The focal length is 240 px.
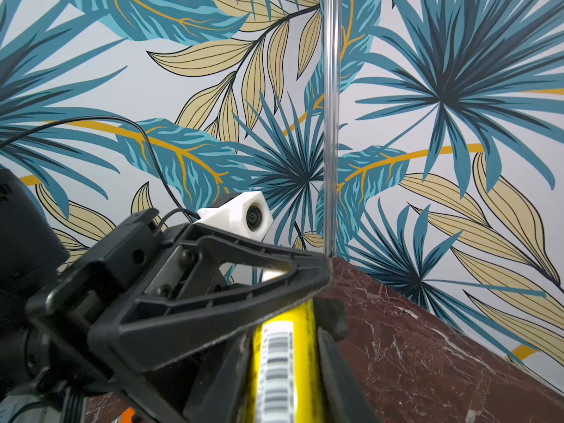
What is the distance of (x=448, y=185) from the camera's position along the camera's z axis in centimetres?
51.6

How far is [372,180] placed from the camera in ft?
2.21

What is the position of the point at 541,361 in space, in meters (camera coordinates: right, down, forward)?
(0.486, 0.262, 0.447)

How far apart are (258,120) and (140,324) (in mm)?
591

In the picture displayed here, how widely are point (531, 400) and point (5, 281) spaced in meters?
0.68

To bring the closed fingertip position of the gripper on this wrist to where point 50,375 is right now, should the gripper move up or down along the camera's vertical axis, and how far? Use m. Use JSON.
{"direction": "down", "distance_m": 0.023}

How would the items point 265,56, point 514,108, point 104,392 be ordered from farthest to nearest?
point 265,56 → point 514,108 → point 104,392

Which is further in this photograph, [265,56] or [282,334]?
[265,56]

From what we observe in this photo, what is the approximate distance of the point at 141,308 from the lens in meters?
0.09

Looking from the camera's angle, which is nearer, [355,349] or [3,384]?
[3,384]

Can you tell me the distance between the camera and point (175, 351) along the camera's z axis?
87 mm

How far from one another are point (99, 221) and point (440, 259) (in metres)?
0.76

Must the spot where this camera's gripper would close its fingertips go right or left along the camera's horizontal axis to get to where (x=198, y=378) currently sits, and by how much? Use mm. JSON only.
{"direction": "left", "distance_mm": 40}

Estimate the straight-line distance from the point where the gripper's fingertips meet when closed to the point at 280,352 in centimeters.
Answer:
1.8

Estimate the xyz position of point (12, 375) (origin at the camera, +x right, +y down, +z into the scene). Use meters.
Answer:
(-0.137, 0.078, 0.122)

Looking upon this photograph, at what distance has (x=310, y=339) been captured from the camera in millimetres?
85

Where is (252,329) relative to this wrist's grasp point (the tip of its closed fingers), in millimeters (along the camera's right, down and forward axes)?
(-12, -7, -4)

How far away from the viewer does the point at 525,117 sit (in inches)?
15.62

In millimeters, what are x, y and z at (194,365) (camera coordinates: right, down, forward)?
(-42, 68, 114)

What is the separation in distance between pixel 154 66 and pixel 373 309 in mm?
710

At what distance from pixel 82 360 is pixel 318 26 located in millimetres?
776

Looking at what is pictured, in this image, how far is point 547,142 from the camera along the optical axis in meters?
0.38

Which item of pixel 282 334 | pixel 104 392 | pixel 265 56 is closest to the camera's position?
pixel 282 334

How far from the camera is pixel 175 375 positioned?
10.3 cm

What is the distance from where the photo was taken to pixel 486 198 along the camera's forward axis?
1.522 feet

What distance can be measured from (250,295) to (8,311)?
0.443 ft

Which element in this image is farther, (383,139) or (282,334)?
(383,139)
